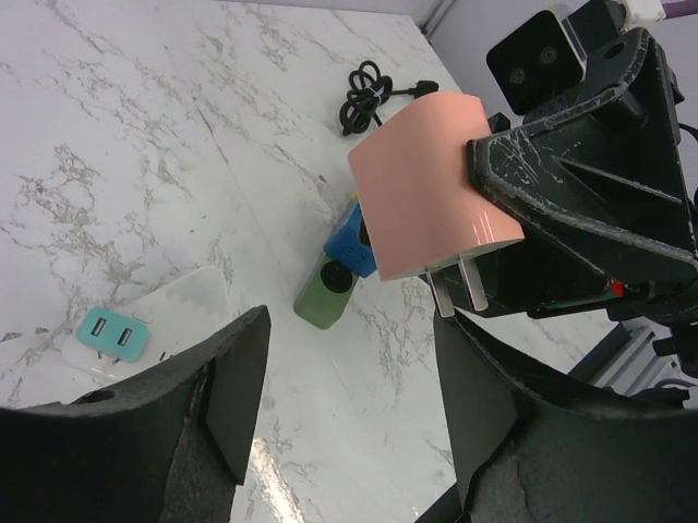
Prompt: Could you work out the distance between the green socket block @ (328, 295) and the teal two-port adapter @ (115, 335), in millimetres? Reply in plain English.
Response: Measured in 3D, the distance from the green socket block @ (328, 295) to the teal two-port adapter @ (115, 335) is 206 millimetres.

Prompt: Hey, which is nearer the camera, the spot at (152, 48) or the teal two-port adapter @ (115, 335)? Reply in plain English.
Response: From the camera's viewpoint, the closer of the spot at (152, 48) and the teal two-port adapter @ (115, 335) is the teal two-port adapter @ (115, 335).

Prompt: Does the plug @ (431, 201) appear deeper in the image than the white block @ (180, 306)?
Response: No

